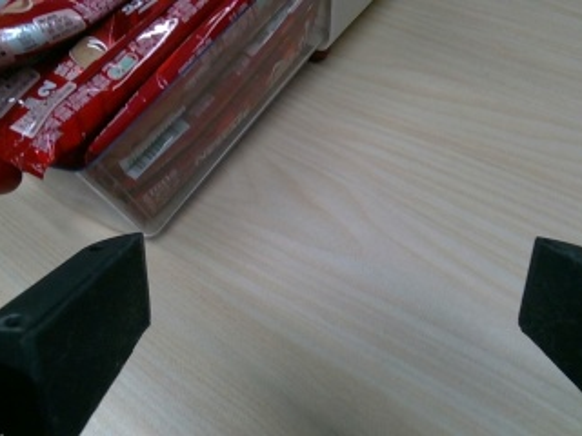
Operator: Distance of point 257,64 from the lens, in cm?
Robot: 18.3
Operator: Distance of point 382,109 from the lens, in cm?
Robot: 22.7
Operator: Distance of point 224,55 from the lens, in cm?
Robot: 16.2
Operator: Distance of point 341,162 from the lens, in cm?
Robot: 20.6
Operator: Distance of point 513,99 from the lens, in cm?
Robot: 23.0
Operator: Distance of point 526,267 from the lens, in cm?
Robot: 17.3
